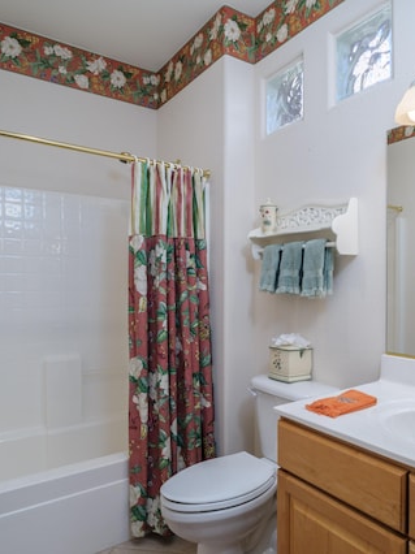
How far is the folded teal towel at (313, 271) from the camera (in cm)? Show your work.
Endpoints: (314, 239), (312, 297)
Physical span: about 24.5 cm
Span in the image = sqrt((314 - 312)^2 + (297 - 239)^2) = 58 px
Focal length: about 400 px
Depth = focal length * physical span / span in the image = 400 * 24.5 / 58 = 169.0 cm
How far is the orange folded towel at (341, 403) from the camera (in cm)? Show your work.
Endpoints: (312, 412), (372, 395)
Physical span: about 19.0 cm
Span in the image = sqrt((372 - 312)^2 + (412 - 395)^2) = 62 px
Depth = focal length * physical span / span in the image = 400 * 19.0 / 62 = 122.6 cm
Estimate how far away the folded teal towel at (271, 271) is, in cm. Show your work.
Endpoints: (273, 244), (266, 292)
Physical span: about 22.9 cm
Span in the image = sqrt((273 - 266)^2 + (292 - 244)^2) = 49 px
Depth = focal length * physical span / span in the image = 400 * 22.9 / 49 = 186.9 cm
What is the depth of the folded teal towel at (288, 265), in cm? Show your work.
Endpoints: (292, 242), (288, 293)
Physical span: about 23.2 cm
Span in the image = sqrt((292 - 288)^2 + (293 - 242)^2) = 51 px
Depth = focal length * physical span / span in the image = 400 * 23.2 / 51 = 182.0 cm
